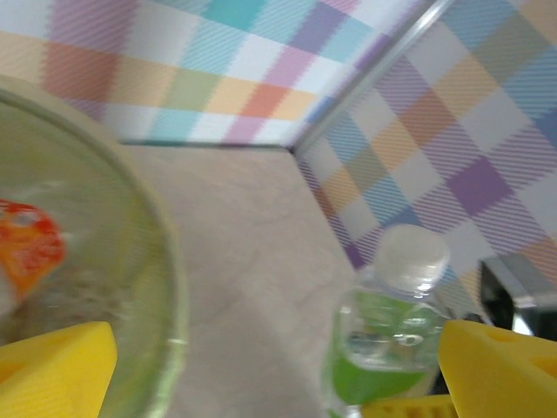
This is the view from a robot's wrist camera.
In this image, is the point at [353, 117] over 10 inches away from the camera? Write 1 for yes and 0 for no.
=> 1
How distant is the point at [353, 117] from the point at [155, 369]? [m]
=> 0.757
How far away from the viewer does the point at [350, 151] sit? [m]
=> 0.844
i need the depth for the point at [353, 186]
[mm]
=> 848
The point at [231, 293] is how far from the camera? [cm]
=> 56.2
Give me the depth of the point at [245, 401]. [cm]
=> 48.0
